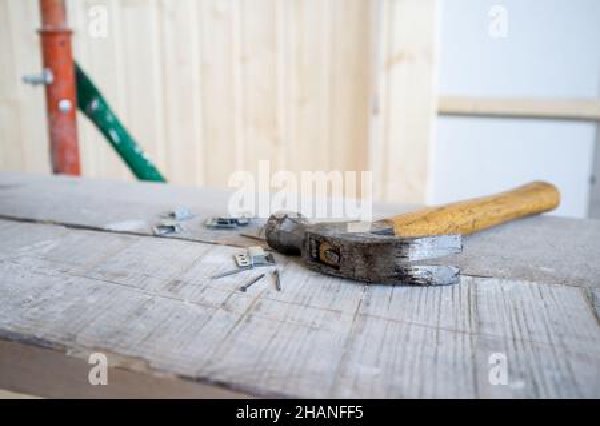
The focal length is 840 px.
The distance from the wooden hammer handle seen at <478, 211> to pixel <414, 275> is 15 cm.
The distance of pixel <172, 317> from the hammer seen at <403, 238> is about 18 cm.
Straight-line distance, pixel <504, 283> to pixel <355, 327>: 14 cm.
